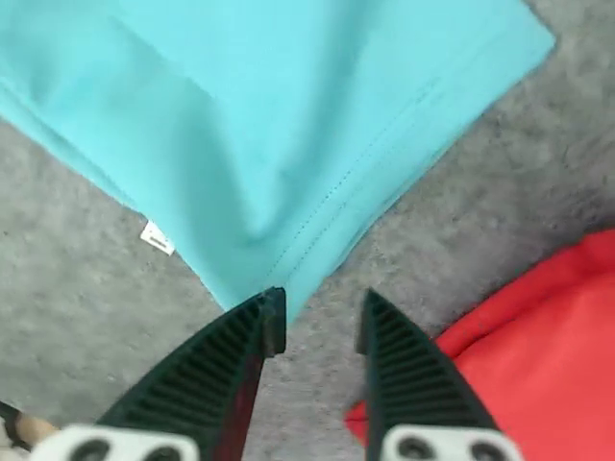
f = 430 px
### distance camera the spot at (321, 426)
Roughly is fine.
roughly 0.22 meters

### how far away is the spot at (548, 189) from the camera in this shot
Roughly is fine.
roughly 0.18 meters

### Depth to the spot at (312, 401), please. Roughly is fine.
roughly 0.22 meters

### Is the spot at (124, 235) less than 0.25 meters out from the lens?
yep

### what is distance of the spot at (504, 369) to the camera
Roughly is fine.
roughly 0.19 meters

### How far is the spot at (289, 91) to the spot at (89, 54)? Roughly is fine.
roughly 0.07 meters

